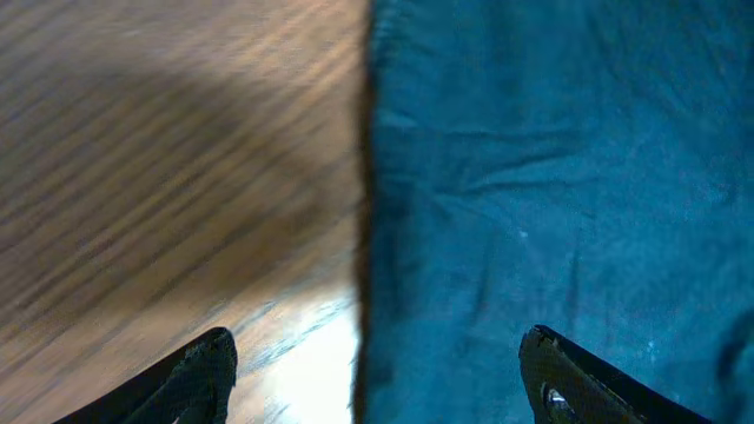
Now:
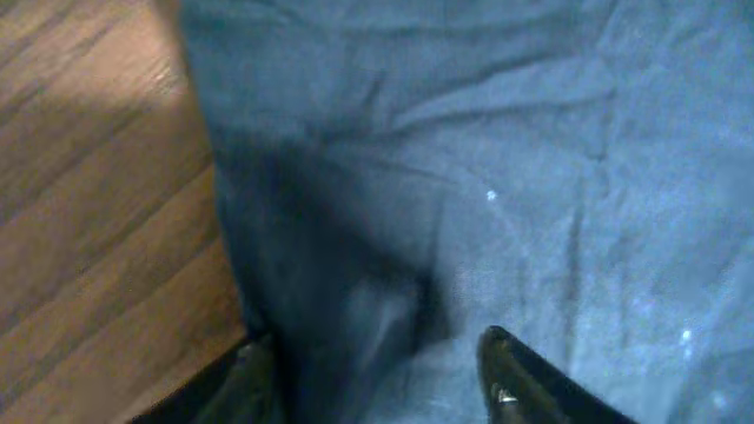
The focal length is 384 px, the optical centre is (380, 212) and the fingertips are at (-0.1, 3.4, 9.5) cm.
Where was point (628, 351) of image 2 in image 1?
[610, 350]
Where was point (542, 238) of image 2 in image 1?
[554, 265]
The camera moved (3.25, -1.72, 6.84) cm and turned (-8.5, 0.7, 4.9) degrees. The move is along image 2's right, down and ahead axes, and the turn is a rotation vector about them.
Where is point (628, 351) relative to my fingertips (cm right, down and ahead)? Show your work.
Same point in image 1: (610, 350)
Lens distortion: small
With the camera's turn undone = (610, 350) rotated by (8.5, -0.7, -4.9) degrees = (603, 269)
Shift in y = 269 − 351 = -82 px
Pixels from centre = 269 − 212 = 57 px
Depth = (focal length × move down − pixels from centre × move ahead) / shift = (384 × (-1.72) − 57 × 6.84) / (-82) = (-660.48 − 389.88) / (-82) = -1050.36 / (-82) = 12.8 cm
Right of the camera = (x − centre x) × depth / focal length = (628 − 380) × 12.8 / 384 = 8.3 cm
Down from the camera = (y − centre y) × depth / focal length = (351 − 212) × 12.8 / 384 = 4.6 cm
From the fingertips = (right, down, depth) − fingertips = (8.3, 4.6, 12.8) − (-0.1, 3.4, 9.5) = (8.4, 1.2, 3.3) cm
Would closing now pinch that exact spot? no
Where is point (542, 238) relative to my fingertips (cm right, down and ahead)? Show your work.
Same point in image 1: (554, 265)
Lens distortion: small
With the camera's turn undone = (554, 265) rotated by (8.5, -0.7, -4.9) degrees = (549, 193)
Shift in y = 193 − 238 = -45 px
Pixels from centre = 193 − 212 = -19 px
Depth = (focal length × move down − pixels from centre × move ahead) / shift = (384 × (-1.72) − (-19) × 6.84) / (-45) = (-660.48 − (-129.96)) / (-45) = -530.52 / (-45) = 11.8 cm
Right of the camera = (x − centre x) × depth / focal length = (542 − 380) × 11.8 / 384 = 5.0 cm
Down from the camera = (y − centre y) × depth / focal length = (238 − 212) × 11.8 / 384 = 0.8 cm
From the fingertips = (right, down, depth) − fingertips = (5.0, 0.8, 11.8) − (-0.1, 3.4, 9.5) = (5.1, -2.6, 2.3) cm
Would closing now pinch that exact spot? no
